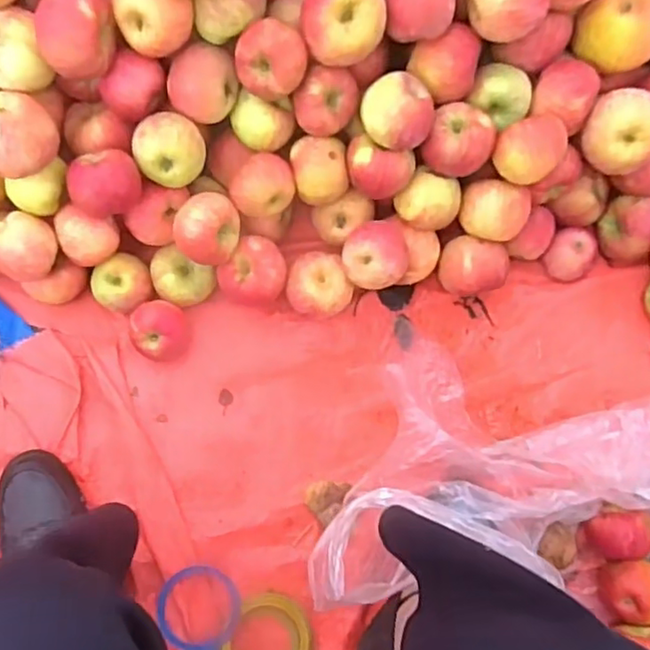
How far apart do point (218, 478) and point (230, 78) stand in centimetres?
41.4

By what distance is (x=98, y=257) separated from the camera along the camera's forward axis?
0.651m

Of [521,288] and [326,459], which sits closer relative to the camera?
[326,459]

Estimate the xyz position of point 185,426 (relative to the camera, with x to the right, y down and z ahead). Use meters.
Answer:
(-0.160, 0.117, 0.703)

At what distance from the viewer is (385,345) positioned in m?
0.756

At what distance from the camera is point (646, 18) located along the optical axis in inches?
26.67

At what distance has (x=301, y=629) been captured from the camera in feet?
2.140

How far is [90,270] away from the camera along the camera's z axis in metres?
0.687

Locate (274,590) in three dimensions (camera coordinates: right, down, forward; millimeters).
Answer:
(-55, 287, 659)

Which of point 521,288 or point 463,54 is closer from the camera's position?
point 463,54

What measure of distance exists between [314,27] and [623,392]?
0.553 metres

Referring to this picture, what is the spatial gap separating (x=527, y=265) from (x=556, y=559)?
0.343 m

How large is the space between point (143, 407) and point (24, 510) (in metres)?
0.163

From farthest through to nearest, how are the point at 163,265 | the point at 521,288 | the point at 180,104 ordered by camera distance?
the point at 521,288, the point at 163,265, the point at 180,104

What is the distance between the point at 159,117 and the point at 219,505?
1.335 ft

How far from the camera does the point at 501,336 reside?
0.788 m

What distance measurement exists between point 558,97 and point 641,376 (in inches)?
13.94

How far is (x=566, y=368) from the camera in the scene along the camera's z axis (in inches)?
31.44

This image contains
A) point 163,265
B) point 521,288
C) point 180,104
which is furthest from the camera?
point 521,288

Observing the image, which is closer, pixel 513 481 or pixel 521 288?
pixel 513 481

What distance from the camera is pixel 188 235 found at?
2.086 feet

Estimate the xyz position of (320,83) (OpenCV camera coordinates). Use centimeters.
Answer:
(-0.8, -22.5, 62.0)

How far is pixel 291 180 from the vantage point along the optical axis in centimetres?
66.2
